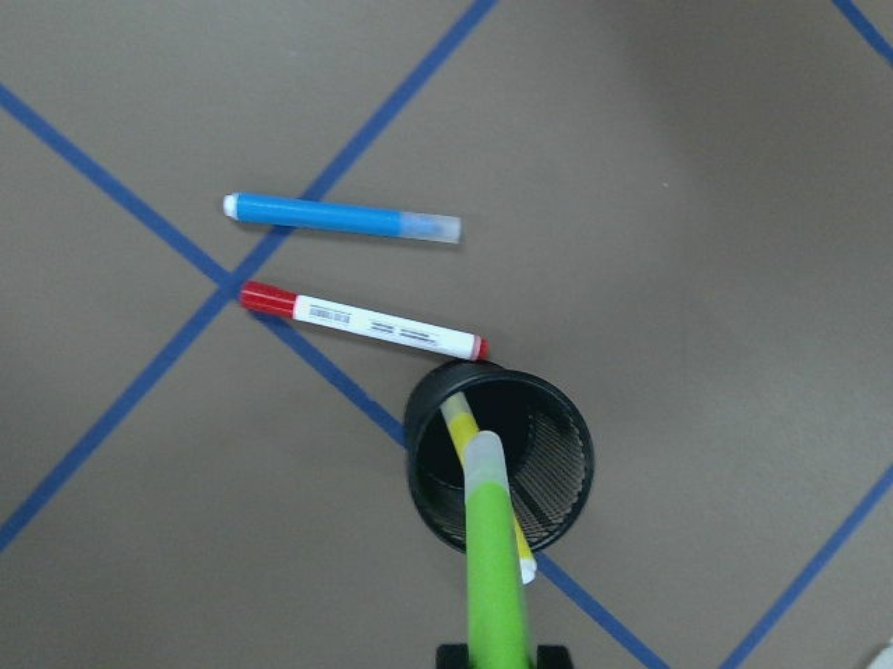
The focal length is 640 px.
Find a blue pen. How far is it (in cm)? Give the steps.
Pixel: (249, 208)
Edge pixels: (224, 205), (460, 231)
Span in the image = sqrt((460 - 224)^2 + (231 - 205)^2) = 237 px
True span ≈ 13.3 cm
Distance = focal length * true span / span in the image = 640 * 13.3 / 237 = 35.9 cm
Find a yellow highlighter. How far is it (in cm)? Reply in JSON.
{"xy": [456, 411], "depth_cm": 34.0}
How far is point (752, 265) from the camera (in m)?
0.411
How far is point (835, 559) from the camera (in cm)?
42.9
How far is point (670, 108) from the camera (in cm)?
39.8
